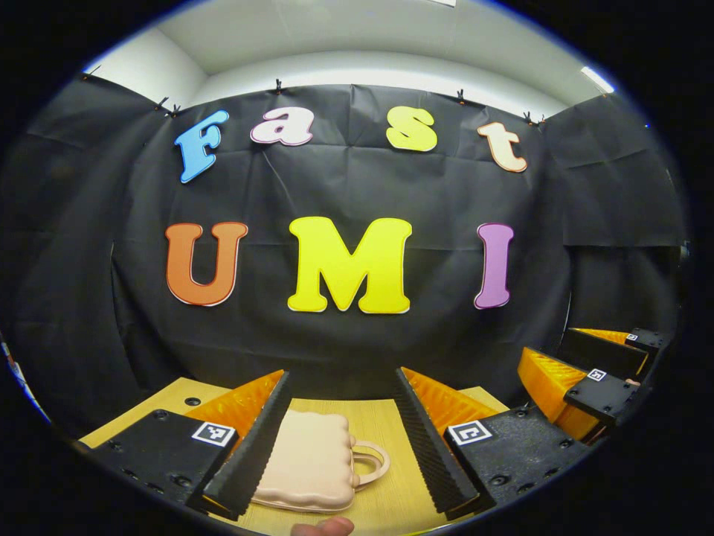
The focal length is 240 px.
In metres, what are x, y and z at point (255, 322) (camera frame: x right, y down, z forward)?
(-0.281, 0.173, 0.597)

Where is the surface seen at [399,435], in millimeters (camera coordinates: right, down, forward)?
(112, 476, 447)

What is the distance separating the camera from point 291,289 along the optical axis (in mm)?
609

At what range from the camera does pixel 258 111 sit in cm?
64.1

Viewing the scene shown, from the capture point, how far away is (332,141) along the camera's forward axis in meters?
0.65

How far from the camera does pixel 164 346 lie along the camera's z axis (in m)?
0.57

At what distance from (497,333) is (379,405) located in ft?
1.49

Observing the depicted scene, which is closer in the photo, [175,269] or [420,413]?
[420,413]

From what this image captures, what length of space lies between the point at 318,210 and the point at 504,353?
0.80 meters

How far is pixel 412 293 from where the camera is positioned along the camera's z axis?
62.6cm

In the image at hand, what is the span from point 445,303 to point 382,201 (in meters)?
0.37

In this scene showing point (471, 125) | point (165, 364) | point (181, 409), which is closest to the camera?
point (181, 409)

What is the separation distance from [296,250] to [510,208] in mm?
708

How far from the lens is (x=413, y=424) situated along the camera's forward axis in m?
0.09

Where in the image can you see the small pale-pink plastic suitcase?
(312, 466)

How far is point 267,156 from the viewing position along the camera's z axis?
2.064 ft

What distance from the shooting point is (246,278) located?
0.60 metres
